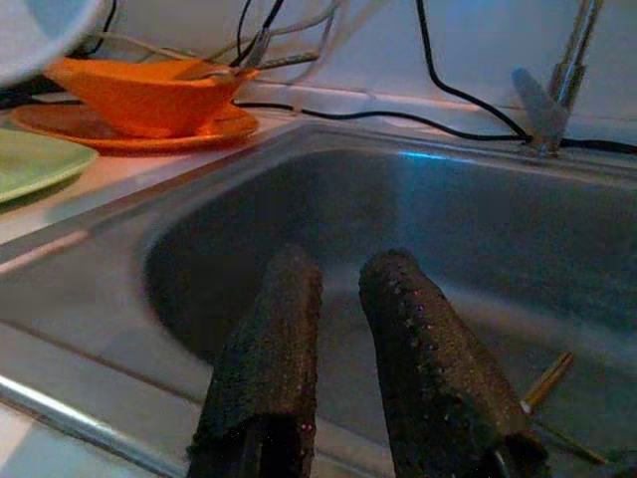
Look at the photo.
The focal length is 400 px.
true distance point (7,340) to point (580,145) ... 50.1 cm
further back: point (7,340) or point (46,279) ... Point (46,279)
camera-to-point (178,110) distance ... 34.6 cm
point (29,217) camera distance ... 21.5 cm
camera-to-point (371,282) distance ... 9.2 cm
